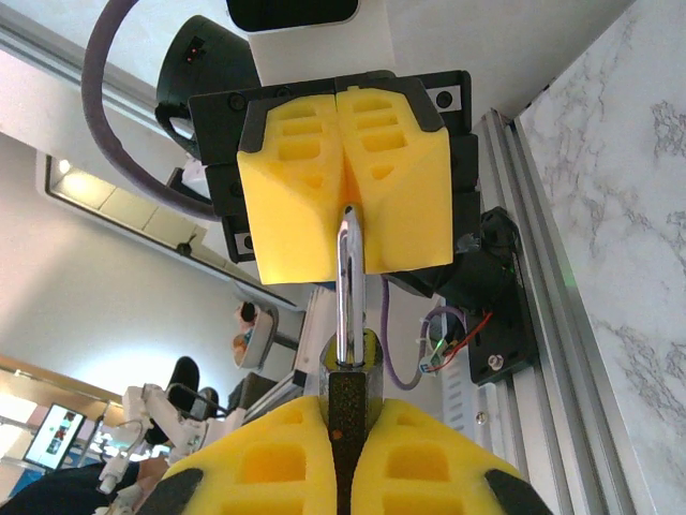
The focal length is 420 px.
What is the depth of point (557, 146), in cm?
44.3
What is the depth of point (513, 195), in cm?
47.5
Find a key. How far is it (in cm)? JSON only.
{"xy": [347, 290], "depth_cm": 7.7}
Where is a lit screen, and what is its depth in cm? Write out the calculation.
Pixel: (48, 451)
Edges: (39, 429), (70, 446)
Size in pixels = √((70 - 39)² + (446 - 429)²) = 35 px
Real size ≈ 21.3 cm
Depth = focal length · real size / size in pixels = 420 · 21.3 / 35 = 255.6 cm
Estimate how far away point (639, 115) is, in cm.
36.3
